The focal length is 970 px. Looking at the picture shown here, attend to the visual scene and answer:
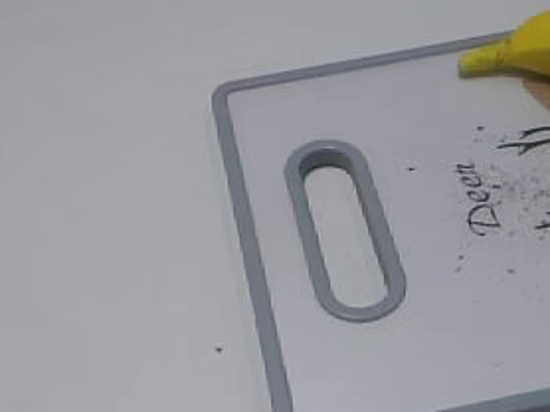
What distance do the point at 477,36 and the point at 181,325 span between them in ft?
0.767

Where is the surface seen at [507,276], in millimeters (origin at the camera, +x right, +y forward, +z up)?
(101, 416, -30)

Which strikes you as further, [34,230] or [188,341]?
[34,230]

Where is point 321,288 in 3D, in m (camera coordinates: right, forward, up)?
(0.020, 0.421, -0.036)

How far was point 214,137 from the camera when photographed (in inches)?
19.66

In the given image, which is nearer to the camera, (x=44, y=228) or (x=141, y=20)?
(x=44, y=228)

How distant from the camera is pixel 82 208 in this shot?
0.473m

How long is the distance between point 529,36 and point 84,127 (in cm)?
23.2

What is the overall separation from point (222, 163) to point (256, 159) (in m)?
0.018

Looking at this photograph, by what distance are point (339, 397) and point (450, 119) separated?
169 mm

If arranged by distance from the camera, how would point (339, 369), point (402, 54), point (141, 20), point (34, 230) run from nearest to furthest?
point (339, 369) → point (34, 230) → point (402, 54) → point (141, 20)

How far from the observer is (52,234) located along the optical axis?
0.463 metres

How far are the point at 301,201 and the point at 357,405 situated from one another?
4.51 inches

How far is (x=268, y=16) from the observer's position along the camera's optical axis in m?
0.563

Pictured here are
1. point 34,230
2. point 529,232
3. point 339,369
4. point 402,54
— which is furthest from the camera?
point 402,54

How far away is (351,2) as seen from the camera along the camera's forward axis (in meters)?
0.565

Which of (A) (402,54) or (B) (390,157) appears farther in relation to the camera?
(A) (402,54)

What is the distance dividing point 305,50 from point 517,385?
0.238 m

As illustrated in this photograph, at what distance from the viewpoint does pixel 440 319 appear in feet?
1.325

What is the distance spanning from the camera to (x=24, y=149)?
504 mm

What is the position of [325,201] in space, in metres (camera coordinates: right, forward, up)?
(0.024, 0.460, 0.002)

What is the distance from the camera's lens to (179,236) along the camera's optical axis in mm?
456

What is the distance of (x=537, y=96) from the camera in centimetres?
49.2
